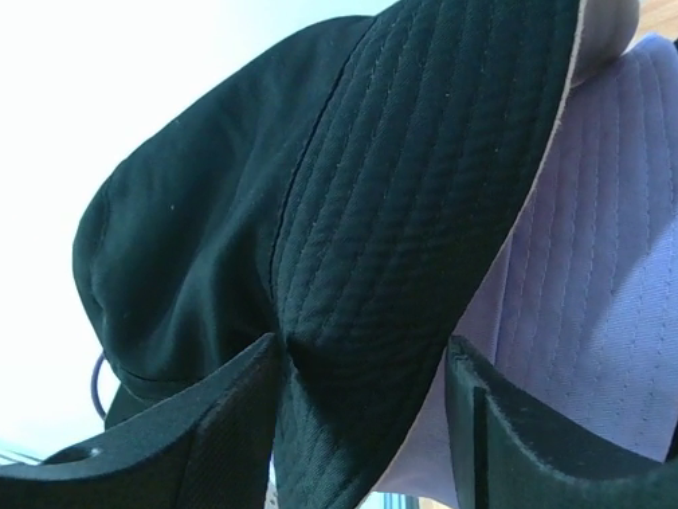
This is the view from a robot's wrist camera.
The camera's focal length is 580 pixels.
please estimate depth for point <145, 219>
Report lengths in centimeters.
19.5 cm.
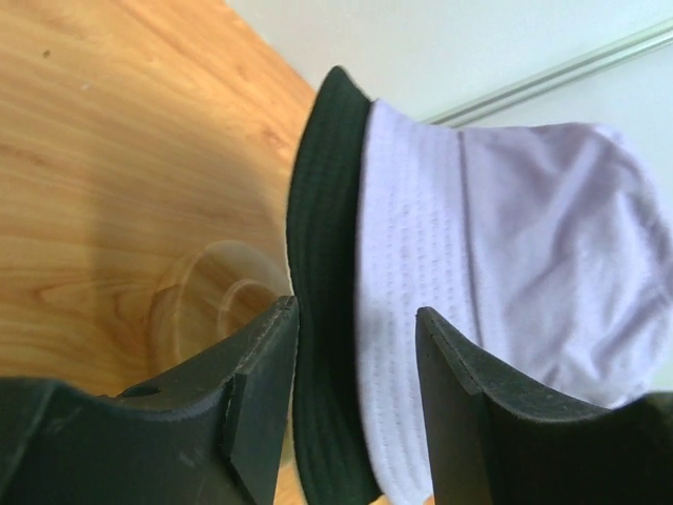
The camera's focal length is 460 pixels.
please estimate depth for point <353, 209>
Report lengths in centimeters.
17.4 cm.
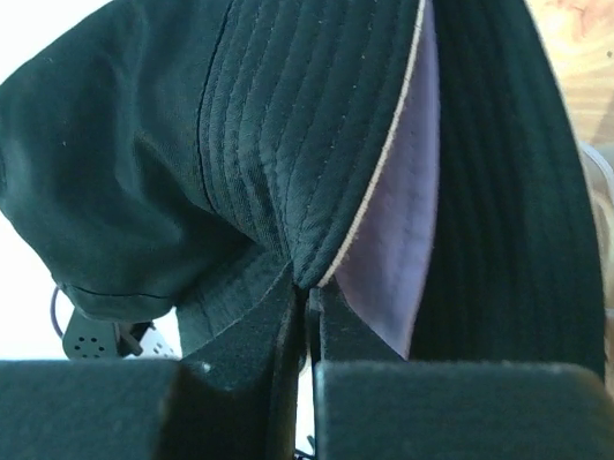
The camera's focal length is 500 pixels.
please estimate depth for point <515, 143>
Report lengths in centimeters.
12.1 cm.
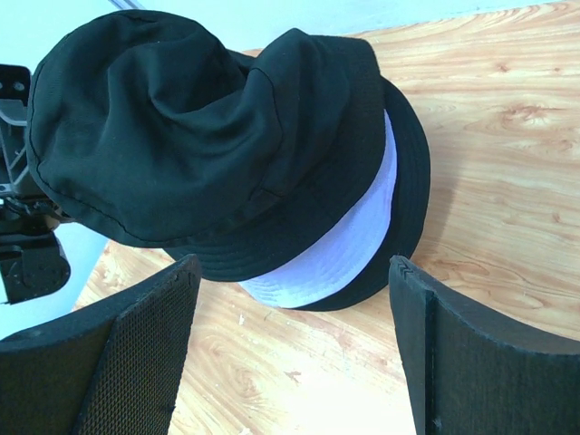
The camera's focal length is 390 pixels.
please estimate depth for point <448, 375>
Report lengths in centimeters.
8.4 cm.
